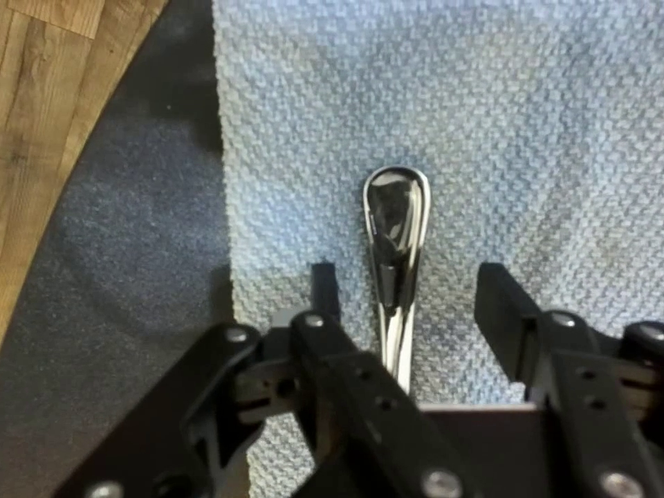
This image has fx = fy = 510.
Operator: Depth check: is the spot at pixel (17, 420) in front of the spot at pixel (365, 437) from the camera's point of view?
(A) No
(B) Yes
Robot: (A) No
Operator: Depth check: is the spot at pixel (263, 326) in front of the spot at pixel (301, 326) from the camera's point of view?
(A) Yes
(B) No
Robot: (B) No
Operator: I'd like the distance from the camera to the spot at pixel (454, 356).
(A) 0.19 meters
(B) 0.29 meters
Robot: (A) 0.19 meters
